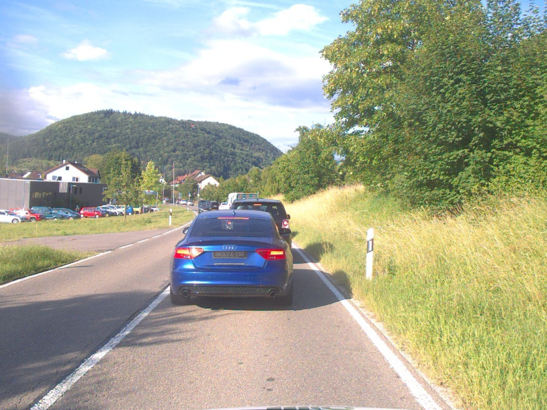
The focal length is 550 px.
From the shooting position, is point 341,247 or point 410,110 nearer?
point 341,247

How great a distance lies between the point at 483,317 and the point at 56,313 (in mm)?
5520

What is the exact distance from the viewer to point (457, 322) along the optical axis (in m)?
6.43

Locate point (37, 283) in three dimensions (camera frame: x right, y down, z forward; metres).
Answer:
(-4.30, 1.36, 10.12)

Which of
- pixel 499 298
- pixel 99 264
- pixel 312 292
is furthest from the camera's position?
pixel 99 264

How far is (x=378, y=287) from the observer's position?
9.10 m

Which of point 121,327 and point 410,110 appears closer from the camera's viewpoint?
point 121,327

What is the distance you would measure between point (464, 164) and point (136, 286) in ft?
41.3

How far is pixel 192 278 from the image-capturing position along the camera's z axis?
7463mm

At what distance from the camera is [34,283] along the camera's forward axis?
10076 mm

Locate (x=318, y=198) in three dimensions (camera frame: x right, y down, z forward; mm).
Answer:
(4044, -574, 49836)

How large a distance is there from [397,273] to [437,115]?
911 centimetres

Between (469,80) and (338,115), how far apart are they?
10522 millimetres

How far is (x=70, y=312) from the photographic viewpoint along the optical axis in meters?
7.56

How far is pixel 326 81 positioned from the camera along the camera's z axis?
2393 cm

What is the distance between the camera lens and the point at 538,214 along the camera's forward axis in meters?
10.6

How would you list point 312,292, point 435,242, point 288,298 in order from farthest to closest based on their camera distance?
point 435,242 > point 312,292 > point 288,298

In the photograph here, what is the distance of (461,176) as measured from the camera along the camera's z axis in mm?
17939

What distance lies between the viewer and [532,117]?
1798 centimetres

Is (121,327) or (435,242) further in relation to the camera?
(435,242)

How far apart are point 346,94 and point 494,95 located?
9.57 metres

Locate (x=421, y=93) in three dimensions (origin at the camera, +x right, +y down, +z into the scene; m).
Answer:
(5.14, -3.69, 19.07)

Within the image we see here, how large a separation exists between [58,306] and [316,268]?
6621mm
